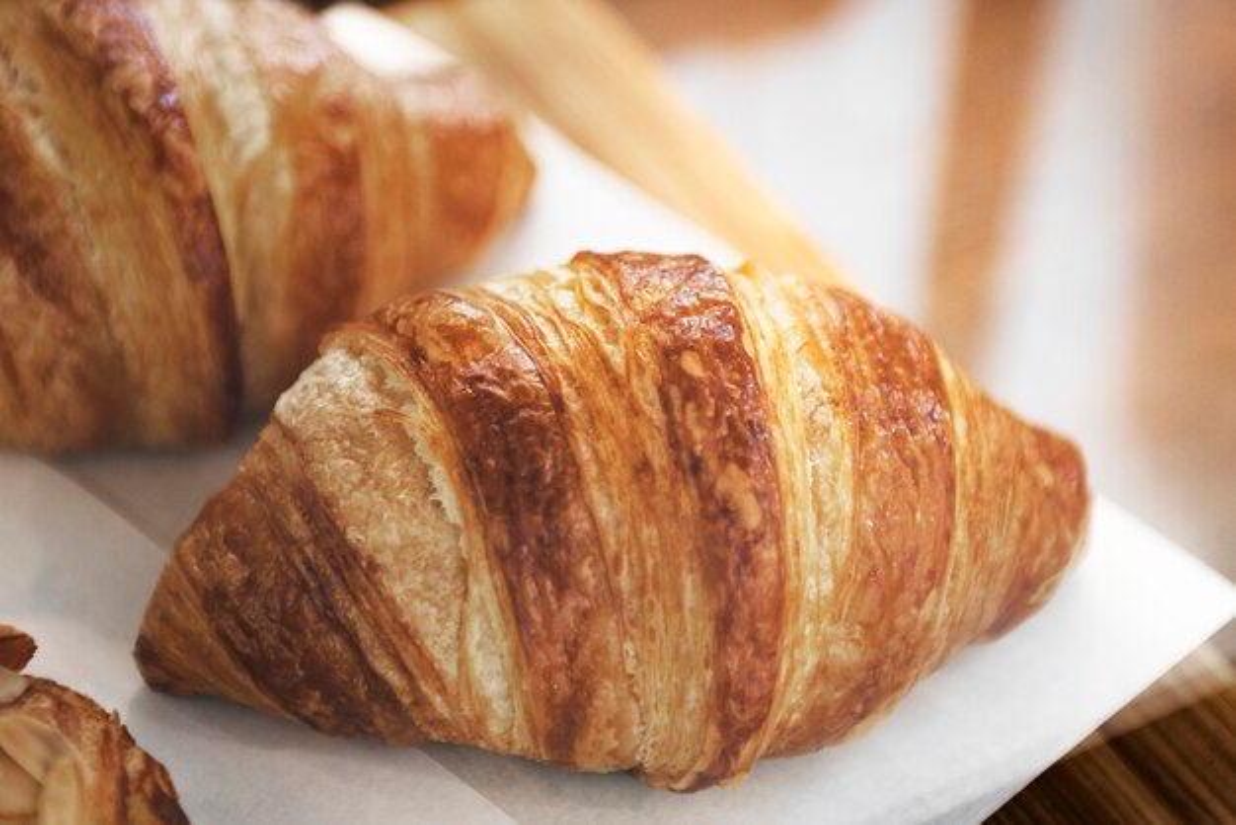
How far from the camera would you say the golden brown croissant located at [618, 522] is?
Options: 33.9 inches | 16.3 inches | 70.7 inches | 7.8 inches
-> 16.3 inches
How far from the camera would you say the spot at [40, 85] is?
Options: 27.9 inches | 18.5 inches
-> 18.5 inches
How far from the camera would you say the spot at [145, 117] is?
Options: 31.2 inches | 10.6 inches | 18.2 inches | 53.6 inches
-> 18.2 inches
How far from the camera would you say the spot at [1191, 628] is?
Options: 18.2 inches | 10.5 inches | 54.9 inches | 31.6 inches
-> 18.2 inches
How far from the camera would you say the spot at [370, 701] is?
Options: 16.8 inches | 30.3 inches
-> 16.8 inches
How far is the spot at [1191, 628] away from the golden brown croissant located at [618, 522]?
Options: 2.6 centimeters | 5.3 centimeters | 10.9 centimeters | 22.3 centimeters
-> 10.9 centimeters
